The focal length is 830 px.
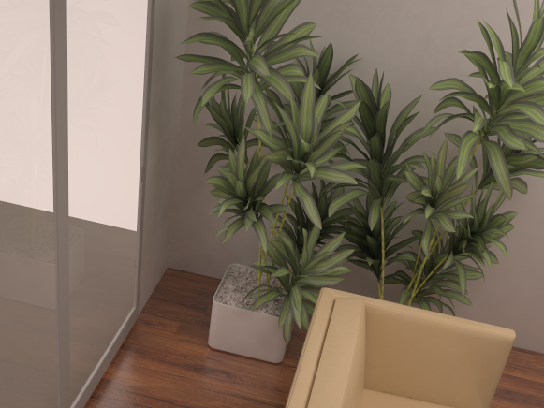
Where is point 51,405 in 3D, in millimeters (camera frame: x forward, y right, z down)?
(3426, -945, 858)

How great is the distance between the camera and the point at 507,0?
161 inches

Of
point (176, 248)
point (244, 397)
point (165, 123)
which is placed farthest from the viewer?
point (176, 248)

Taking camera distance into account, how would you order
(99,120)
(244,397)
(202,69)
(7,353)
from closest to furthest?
(7,353) < (99,120) < (202,69) < (244,397)

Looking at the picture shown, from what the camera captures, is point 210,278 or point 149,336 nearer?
point 149,336

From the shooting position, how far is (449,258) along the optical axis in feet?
12.9

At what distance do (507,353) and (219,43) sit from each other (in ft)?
6.15

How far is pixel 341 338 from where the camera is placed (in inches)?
130

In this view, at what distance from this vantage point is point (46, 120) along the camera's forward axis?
2.85 metres

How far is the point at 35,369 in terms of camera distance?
10.3 ft

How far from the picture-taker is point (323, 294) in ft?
11.9

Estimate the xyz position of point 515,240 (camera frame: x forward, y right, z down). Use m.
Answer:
(4.59, 1.32, 0.20)

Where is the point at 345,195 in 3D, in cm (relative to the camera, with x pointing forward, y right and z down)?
(403, 35, -4)

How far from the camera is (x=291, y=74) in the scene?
3.91 metres

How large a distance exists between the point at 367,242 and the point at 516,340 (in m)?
1.22

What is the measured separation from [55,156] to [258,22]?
1151 millimetres

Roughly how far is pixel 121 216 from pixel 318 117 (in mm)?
1027

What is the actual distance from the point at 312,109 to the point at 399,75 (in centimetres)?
91

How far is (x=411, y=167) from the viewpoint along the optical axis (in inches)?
166

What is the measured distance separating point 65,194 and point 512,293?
8.97 feet

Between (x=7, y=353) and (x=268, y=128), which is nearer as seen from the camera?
(x=7, y=353)

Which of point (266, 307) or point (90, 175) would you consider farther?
point (266, 307)

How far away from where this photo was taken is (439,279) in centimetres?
448
